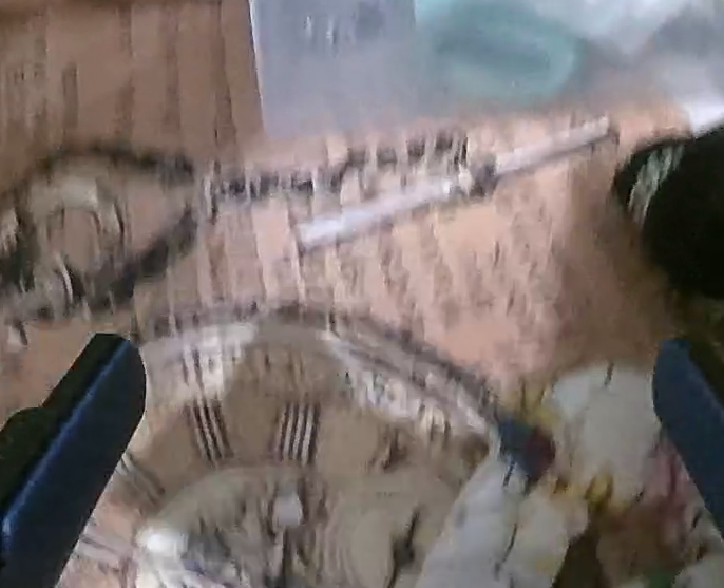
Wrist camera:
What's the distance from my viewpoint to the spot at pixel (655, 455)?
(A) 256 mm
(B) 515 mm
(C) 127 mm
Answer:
C
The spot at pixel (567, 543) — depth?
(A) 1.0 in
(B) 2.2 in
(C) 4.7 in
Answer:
C
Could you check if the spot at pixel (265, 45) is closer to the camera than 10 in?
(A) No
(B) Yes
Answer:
B
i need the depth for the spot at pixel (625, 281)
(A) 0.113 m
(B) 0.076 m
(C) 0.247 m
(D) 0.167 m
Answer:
D
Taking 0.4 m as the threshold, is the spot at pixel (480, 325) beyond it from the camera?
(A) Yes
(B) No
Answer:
B
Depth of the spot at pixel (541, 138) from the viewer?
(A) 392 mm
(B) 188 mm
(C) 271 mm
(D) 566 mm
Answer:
B
